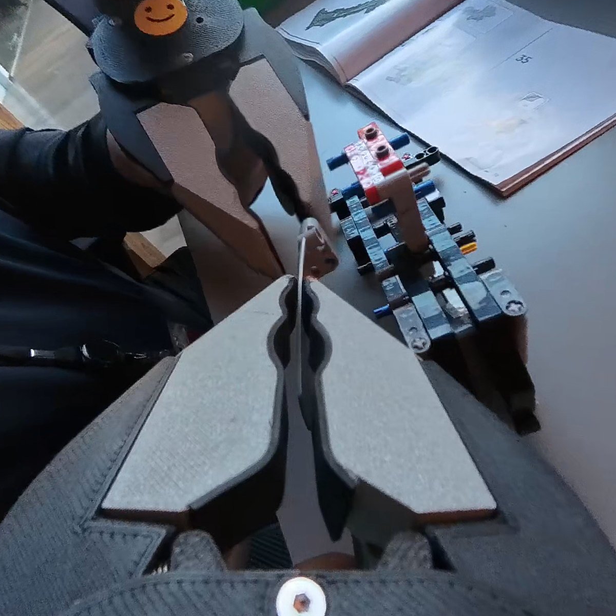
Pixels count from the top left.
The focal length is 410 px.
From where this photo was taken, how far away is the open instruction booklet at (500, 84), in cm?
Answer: That's 28.9 centimeters.
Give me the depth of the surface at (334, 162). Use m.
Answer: I'd estimate 0.196 meters.
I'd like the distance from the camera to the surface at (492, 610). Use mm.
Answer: Close to 49 millimeters.
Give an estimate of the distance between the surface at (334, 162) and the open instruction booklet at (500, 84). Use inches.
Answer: Approximately 6.8 inches.
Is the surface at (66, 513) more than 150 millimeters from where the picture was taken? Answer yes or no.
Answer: no
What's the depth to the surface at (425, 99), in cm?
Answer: The surface at (425, 99) sits about 31.2 centimeters away.
